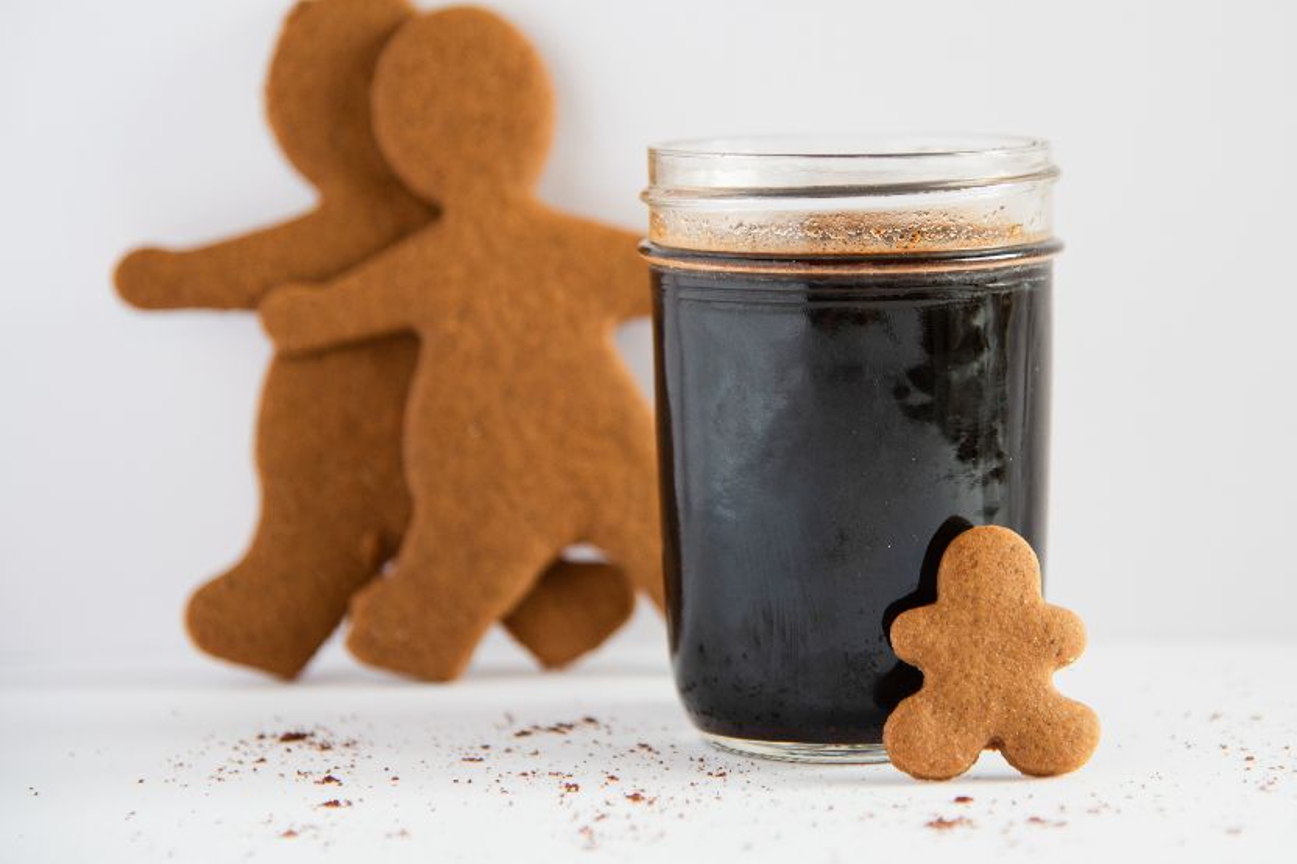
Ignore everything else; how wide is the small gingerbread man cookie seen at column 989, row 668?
3.6 cm
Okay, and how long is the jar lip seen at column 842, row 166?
6.7 cm
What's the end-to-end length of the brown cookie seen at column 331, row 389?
12.4 cm
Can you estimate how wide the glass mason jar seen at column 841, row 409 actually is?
6.5 cm
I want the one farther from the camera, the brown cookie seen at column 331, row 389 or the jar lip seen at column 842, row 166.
the brown cookie
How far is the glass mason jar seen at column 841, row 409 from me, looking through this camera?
43.1 cm
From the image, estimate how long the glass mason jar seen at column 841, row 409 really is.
10.3 cm
